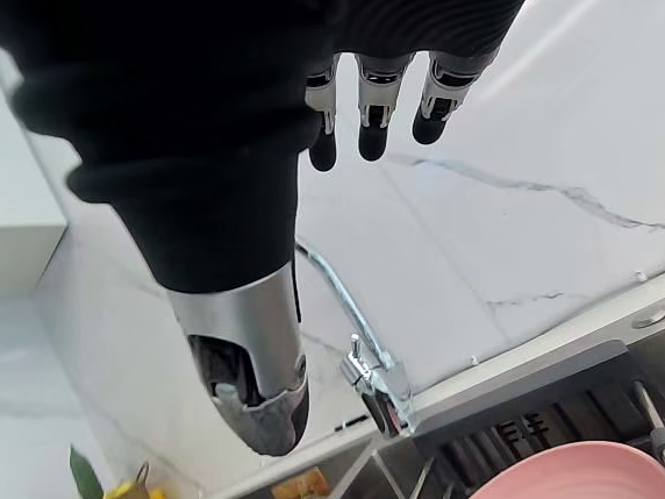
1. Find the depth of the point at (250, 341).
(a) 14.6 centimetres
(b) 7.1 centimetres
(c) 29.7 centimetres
b
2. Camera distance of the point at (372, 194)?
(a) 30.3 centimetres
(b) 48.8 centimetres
b
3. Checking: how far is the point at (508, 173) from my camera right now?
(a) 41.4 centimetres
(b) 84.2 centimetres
a
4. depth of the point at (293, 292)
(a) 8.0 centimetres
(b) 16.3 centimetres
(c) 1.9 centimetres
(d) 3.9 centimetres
a
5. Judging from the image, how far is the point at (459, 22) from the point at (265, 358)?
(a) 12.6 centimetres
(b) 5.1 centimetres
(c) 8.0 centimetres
c
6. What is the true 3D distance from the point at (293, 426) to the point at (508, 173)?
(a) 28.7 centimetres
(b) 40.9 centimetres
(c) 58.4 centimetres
b
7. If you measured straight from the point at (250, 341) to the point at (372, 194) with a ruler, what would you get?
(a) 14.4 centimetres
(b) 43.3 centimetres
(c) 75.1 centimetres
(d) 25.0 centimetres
b
